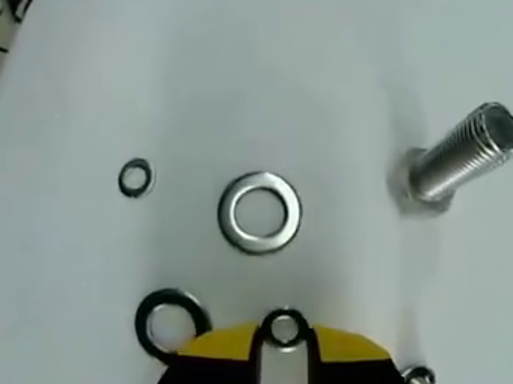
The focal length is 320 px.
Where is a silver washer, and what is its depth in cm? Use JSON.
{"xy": [254, 182], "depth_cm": 13.8}
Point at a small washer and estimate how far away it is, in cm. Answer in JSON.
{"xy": [136, 164], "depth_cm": 14.2}
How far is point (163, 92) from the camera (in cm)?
15.1
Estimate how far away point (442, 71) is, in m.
0.154
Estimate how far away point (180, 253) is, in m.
0.131
